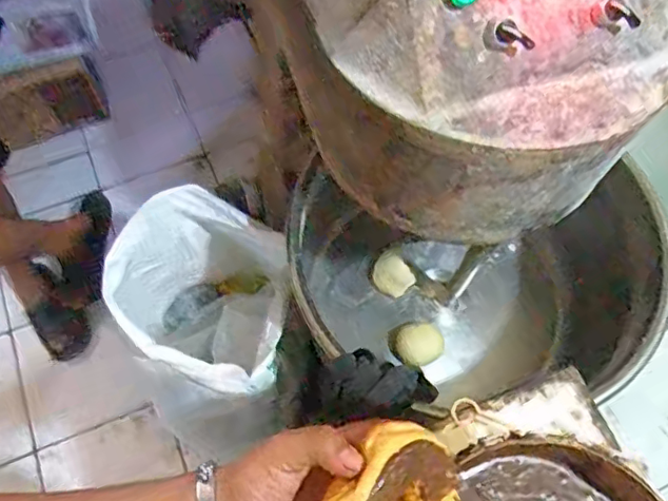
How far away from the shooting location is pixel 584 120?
0.577 metres

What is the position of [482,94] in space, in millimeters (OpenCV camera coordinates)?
(141, -149, 575)

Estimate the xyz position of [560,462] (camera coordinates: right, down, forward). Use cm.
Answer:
(17.8, 16.7, 48.4)

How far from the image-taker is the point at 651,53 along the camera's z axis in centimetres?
60.7

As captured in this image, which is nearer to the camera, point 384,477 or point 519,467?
point 384,477

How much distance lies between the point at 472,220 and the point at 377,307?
44.6 cm

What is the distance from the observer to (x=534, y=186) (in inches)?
24.19

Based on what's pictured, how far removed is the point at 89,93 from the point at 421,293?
114.6 centimetres

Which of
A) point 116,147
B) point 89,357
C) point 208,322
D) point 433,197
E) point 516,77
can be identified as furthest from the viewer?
point 116,147

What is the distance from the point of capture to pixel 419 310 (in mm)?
1103

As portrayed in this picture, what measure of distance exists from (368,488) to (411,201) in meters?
0.401

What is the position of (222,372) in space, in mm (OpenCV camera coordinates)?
(-158, 173, 850)

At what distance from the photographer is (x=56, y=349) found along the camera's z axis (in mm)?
1499

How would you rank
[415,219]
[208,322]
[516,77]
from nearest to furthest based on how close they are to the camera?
[516,77]
[415,219]
[208,322]

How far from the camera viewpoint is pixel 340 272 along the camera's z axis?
1131 mm

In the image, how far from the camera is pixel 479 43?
557 millimetres

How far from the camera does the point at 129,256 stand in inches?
38.82

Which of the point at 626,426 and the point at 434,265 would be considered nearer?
the point at 434,265

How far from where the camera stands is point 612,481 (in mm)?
458

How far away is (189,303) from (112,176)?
751 millimetres

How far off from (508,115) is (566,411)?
1.009ft
